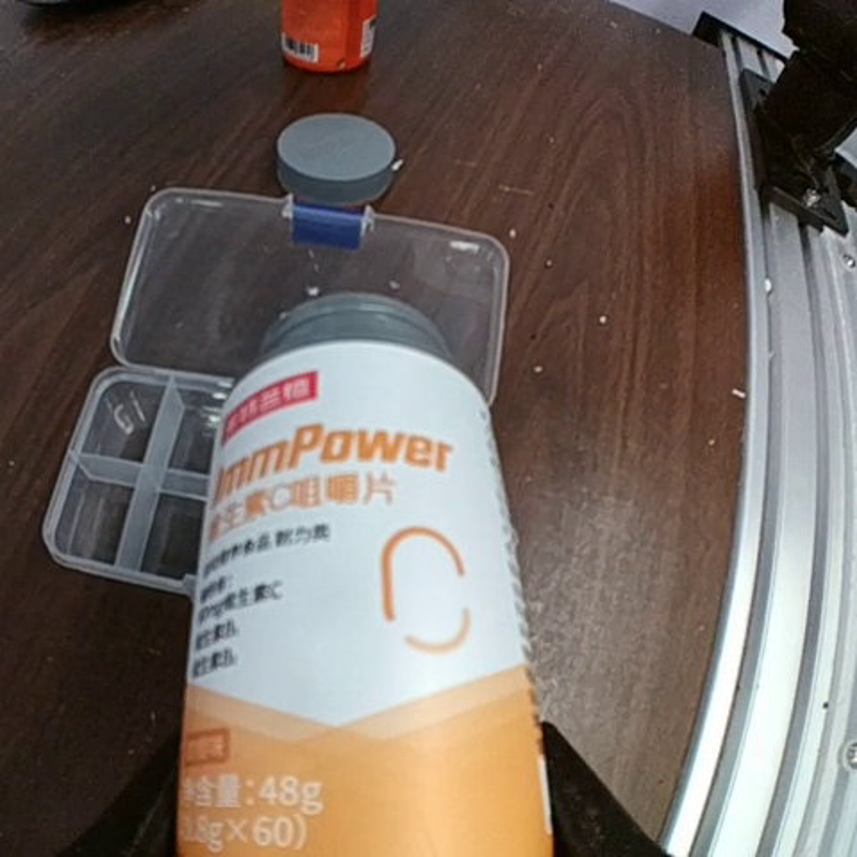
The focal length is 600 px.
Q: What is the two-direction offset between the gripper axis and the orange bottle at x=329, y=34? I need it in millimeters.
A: left: 20 mm; up: 177 mm
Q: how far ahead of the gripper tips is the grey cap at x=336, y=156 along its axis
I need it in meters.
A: 0.200 m
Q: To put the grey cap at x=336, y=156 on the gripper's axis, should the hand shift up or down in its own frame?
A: up
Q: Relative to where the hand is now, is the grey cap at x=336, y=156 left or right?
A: left
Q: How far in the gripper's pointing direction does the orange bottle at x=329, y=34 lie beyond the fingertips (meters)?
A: 0.276 m
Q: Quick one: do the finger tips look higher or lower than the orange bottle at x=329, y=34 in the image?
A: lower
